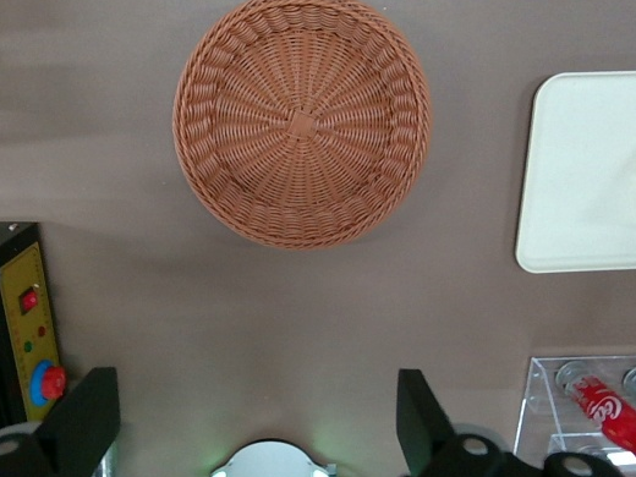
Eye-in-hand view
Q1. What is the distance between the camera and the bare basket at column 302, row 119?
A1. approx. 57.5 cm

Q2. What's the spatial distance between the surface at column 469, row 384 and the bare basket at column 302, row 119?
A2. approx. 47.7 cm

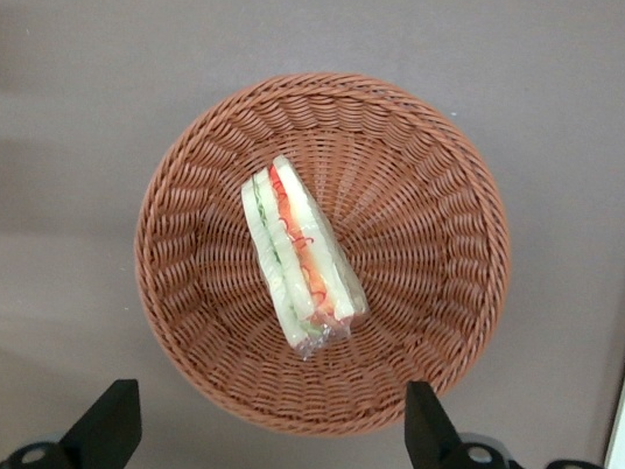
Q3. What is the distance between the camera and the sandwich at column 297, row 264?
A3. approx. 30.3 cm

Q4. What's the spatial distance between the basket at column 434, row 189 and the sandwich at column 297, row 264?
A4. approx. 14.7 cm

